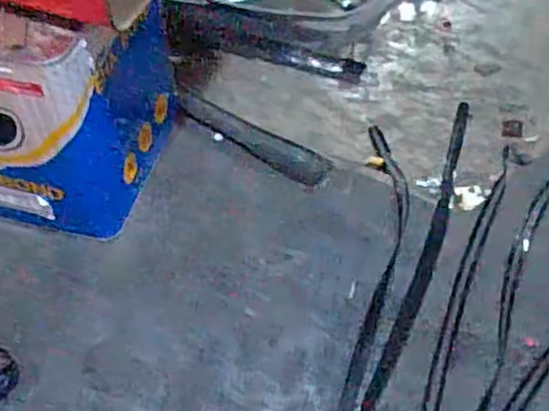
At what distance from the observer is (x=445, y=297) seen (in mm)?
704

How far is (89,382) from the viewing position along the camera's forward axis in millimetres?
636

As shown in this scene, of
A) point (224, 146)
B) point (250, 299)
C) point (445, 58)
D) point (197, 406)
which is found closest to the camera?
point (197, 406)

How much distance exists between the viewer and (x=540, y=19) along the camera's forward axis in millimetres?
1037

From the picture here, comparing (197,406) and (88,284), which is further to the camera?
(88,284)

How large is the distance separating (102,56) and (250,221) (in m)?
0.250

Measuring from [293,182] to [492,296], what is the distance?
25.6 cm

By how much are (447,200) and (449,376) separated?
0.216 m

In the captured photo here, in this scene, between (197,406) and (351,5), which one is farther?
(351,5)

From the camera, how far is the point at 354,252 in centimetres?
73.6

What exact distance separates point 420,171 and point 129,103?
364 mm

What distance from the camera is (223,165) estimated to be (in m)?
0.796

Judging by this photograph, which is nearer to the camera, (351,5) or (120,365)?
(120,365)

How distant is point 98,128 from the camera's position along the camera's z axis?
2.394ft

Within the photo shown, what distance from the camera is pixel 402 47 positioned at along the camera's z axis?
0.990m

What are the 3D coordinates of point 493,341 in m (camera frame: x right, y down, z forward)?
(0.222, 0.138, 0.677)

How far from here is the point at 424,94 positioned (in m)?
0.928

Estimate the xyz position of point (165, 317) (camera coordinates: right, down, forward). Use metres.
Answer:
(-0.114, 0.118, 0.691)

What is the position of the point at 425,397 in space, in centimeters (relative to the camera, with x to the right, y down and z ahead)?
(14.7, 18.7, 64.8)

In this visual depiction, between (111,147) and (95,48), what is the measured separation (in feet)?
0.525

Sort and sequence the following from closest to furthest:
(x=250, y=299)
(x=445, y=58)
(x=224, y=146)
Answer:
(x=250, y=299), (x=224, y=146), (x=445, y=58)

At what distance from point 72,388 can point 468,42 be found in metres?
0.748

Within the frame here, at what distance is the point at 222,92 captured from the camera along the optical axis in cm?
86.4
